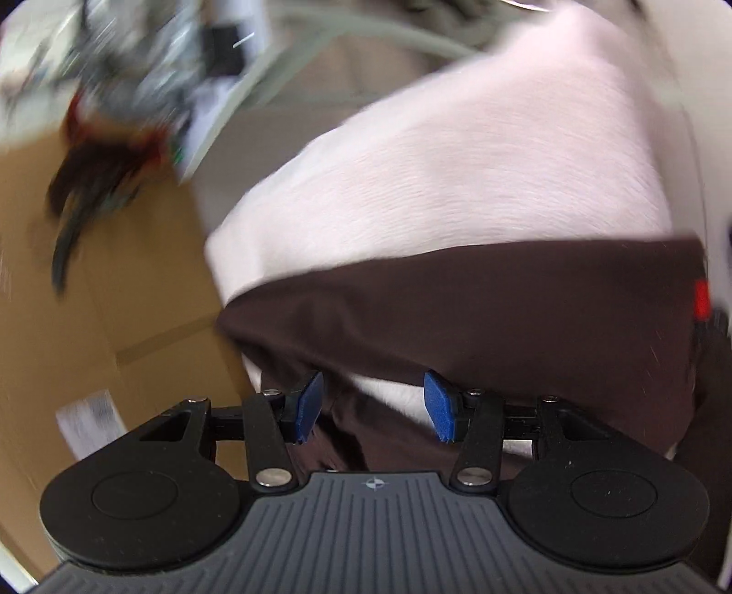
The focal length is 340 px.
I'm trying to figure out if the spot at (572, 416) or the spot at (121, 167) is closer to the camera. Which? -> The spot at (572, 416) is nearer.
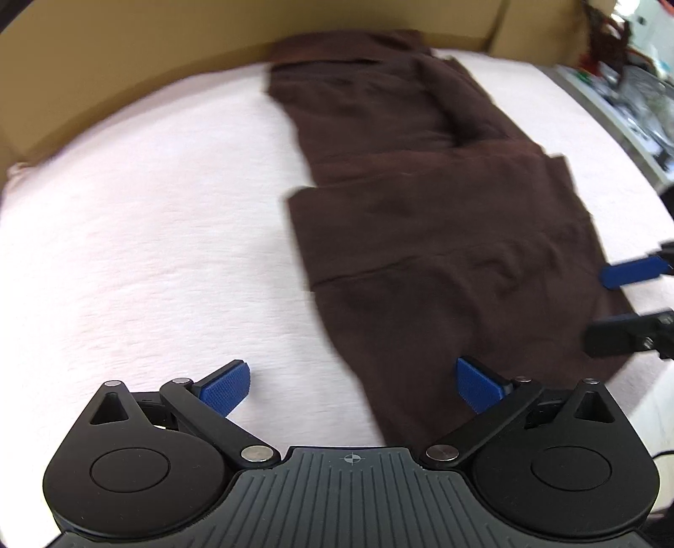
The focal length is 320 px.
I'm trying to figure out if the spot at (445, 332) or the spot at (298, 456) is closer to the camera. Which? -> The spot at (298, 456) is nearer.
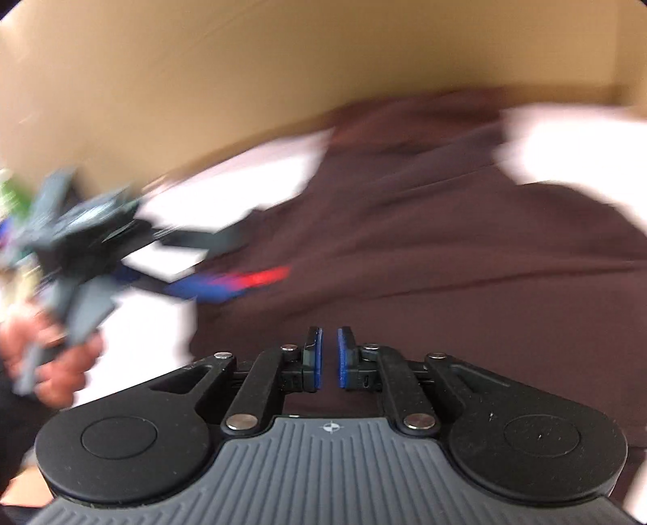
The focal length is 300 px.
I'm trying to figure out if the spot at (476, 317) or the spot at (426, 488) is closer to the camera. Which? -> The spot at (426, 488) is nearer.
